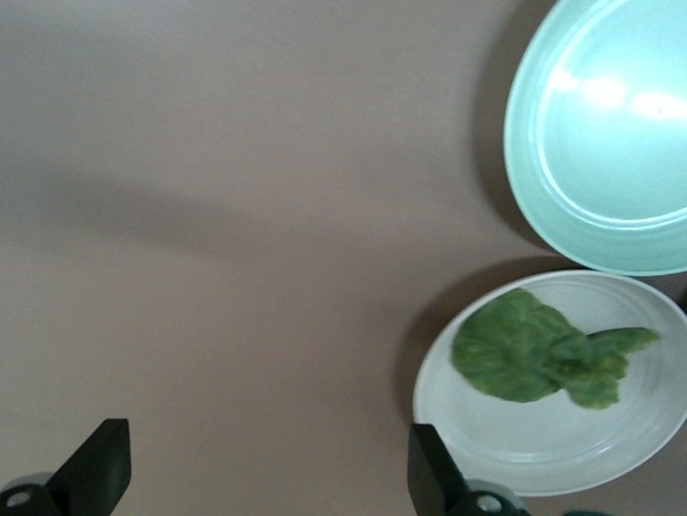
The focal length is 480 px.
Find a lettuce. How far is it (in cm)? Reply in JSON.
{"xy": [533, 350], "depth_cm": 33.1}
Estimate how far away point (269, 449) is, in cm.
40.9
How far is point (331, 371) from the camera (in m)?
0.375
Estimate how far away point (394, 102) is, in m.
0.295
